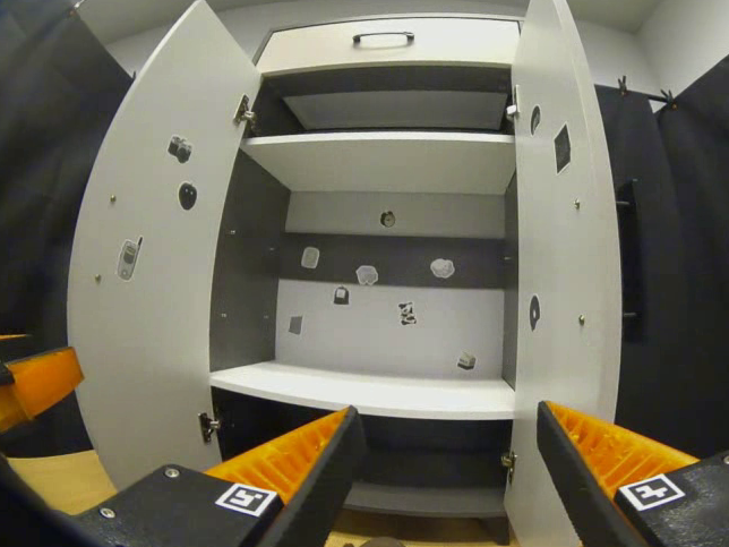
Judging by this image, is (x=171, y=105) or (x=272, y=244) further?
(x=272, y=244)

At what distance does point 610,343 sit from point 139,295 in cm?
48.2

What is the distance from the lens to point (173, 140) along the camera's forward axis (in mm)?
403

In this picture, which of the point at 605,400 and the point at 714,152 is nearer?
the point at 605,400

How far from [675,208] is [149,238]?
1195mm

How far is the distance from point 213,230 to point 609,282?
53.0 cm

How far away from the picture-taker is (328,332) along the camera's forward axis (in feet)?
2.591

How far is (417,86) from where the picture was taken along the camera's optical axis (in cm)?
57.4

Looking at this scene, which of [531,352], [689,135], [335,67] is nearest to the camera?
[531,352]

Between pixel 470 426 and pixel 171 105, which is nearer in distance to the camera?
pixel 171 105

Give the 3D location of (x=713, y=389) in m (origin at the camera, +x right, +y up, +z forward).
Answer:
(0.846, -0.383, 0.547)

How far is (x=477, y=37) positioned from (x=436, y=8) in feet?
5.671

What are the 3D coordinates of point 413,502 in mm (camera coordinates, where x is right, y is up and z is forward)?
(51, -420, 470)

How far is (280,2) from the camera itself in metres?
1.747

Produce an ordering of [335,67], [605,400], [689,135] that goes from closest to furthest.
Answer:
[605,400] < [335,67] < [689,135]

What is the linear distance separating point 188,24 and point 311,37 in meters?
0.299

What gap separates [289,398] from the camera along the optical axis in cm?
49.9

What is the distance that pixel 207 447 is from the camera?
0.495 meters

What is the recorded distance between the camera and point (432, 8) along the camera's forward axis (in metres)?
1.582

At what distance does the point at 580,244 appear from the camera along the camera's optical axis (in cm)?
24.0

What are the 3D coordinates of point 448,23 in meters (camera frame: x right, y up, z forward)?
(0.127, 0.521, 0.500)

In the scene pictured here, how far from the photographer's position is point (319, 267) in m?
0.806

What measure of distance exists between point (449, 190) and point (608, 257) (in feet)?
1.918
